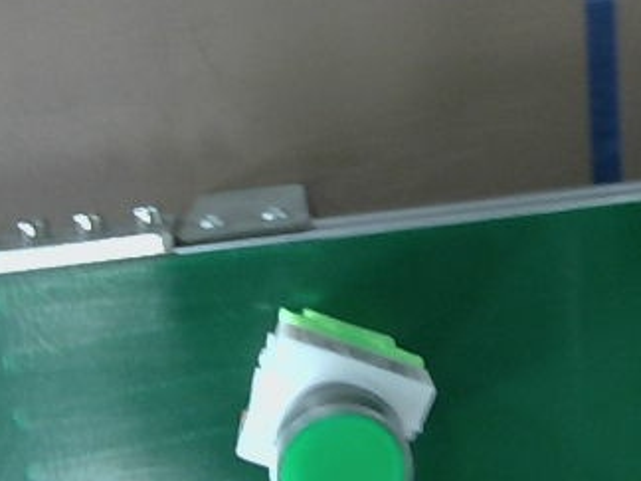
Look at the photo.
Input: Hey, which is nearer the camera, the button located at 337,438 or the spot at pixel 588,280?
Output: For the button located at 337,438 versus the spot at pixel 588,280, closer to the camera is the button located at 337,438.
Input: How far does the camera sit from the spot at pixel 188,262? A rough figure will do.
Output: The camera is separated from the spot at pixel 188,262 by 0.23 m.
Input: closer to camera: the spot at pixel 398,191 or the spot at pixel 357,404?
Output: In the comparison between the spot at pixel 398,191 and the spot at pixel 357,404, the closer to the camera is the spot at pixel 357,404.
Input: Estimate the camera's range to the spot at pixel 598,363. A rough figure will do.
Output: The distance between the lens and the spot at pixel 598,363 is 0.24 m.
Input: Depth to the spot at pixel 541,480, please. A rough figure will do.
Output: The spot at pixel 541,480 is at a depth of 0.25 m.
